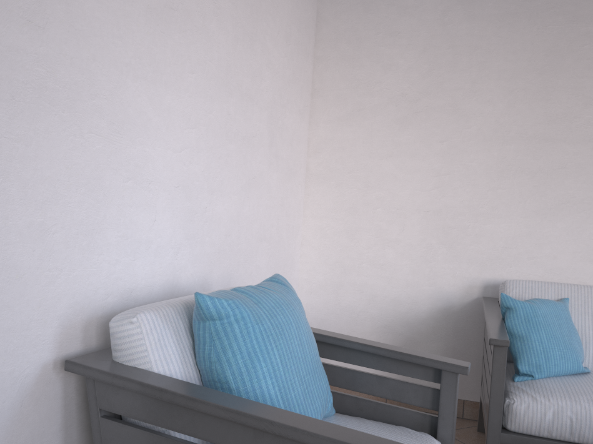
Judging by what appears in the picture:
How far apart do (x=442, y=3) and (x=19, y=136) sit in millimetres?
2434

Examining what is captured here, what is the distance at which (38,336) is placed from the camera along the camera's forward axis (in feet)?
3.95

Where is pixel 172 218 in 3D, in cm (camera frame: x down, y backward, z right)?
(-1, -172, -39)

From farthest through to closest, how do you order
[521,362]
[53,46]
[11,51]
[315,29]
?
[315,29], [521,362], [53,46], [11,51]

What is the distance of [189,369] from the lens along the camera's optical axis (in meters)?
1.30

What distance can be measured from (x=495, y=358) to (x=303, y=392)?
3.21 ft

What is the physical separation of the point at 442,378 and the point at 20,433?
3.67 ft

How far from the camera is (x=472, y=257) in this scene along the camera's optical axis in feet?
9.39

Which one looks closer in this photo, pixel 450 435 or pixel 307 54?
pixel 450 435

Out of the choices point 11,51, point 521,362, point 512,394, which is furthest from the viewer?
point 521,362

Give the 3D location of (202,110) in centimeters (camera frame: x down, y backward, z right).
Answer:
(-38, -186, -32)

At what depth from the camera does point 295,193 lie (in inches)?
117

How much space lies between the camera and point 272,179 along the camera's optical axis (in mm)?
2584

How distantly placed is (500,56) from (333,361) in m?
1.84

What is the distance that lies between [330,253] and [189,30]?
163 cm

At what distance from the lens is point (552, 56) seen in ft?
9.05

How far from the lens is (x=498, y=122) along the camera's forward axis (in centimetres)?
283

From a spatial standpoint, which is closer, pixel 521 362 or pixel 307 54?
pixel 521 362

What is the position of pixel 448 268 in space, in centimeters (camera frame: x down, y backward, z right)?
(24, -290, 80)

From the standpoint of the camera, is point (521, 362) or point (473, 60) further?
point (473, 60)

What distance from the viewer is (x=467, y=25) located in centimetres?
288

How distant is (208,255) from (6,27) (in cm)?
107

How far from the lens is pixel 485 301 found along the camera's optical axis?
2690 mm
